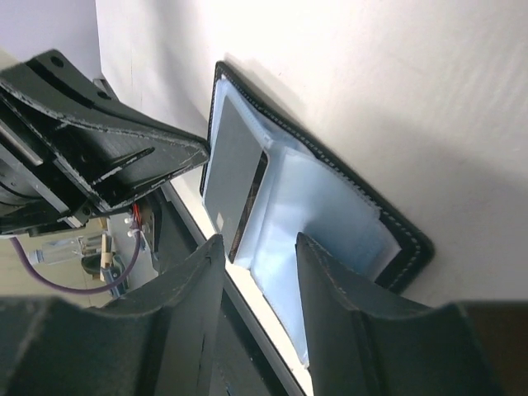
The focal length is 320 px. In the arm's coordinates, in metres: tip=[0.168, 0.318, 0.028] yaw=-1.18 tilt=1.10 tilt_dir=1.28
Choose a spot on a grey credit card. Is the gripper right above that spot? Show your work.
Grey credit card: at (239, 162)
Spot straight below the gripper: (289, 232)
Offset right in the picture ≈ -0.037 m
Offset up in the picture ≈ 0.030 m
Picture right, in the arm's axes = (cos(yaw), sin(yaw)) = (cos(-1.18), sin(-1.18)) = (0.381, -0.925)
Picture up, in the arm's axes = (-sin(yaw), cos(yaw)) = (0.925, 0.381)
Move = offset right × picture right + offset up × picture up = -0.037 × (0.381, -0.925) + 0.030 × (0.925, 0.381) = (0.014, 0.046) m
Target = tip + move = (0.168, 0.318) + (0.014, 0.046) = (0.182, 0.364) m
Length of the move = √(0.014² + 0.046²) = 0.048 m
Lined up (within 0.02 m)? 0.048 ≥ 0.02, so no
